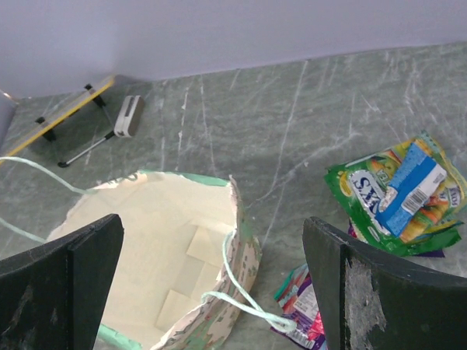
Q: how far are the fingertips from the pink packet seen at x=308, y=307?
Options: 0.16 m | 0.08 m | 0.65 m | 0.33 m
Answer: 0.33 m
left shift needed to align gripper with the blue-and-white packet seen at x=411, y=187?
Options: Yes | No
Answer: No
Robot, how far forward along the gripper's axis is the blue-and-white packet seen at x=411, y=187 from your fingertips?
Options: 0.16 m | 0.35 m
Answer: 0.16 m
Distance the end effector must still advance to come level with the green packet seen at x=358, y=190?
Options: 0.05 m | 0.09 m | 0.19 m | 0.38 m
Answer: 0.19 m
